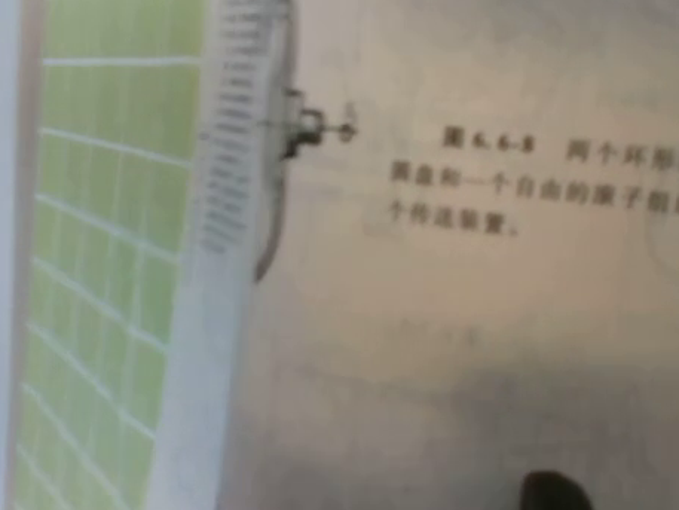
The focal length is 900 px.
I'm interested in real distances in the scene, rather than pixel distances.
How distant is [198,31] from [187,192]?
0.062 meters

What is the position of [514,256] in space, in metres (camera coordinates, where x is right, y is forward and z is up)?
(0.025, 0.129, 0.000)

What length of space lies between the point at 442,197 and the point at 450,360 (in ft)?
0.080

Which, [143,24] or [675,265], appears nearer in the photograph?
[675,265]

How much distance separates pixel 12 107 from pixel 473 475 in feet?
1.777

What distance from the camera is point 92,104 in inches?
18.48

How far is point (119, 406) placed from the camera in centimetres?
42.7

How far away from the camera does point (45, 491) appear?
0.525m

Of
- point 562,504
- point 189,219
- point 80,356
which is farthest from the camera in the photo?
point 80,356

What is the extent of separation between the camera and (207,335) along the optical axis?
33.9cm

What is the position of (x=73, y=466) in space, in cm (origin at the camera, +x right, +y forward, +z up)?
(-14.2, 48.4, -11.3)

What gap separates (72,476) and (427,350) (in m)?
0.399

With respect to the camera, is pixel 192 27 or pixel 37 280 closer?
pixel 192 27

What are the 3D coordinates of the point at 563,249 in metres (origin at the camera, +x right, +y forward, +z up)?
(0.032, 0.126, 0.001)

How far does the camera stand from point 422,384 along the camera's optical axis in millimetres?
135

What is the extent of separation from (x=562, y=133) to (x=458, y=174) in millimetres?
16

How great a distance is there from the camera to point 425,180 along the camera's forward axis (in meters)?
0.134

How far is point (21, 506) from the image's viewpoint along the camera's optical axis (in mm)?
565

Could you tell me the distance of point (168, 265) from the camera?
379 millimetres

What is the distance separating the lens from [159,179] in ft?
1.287

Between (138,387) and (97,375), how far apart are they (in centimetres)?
5.8

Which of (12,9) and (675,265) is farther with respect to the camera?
(12,9)

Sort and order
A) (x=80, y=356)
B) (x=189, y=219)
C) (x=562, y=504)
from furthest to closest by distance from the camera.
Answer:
(x=80, y=356)
(x=189, y=219)
(x=562, y=504)
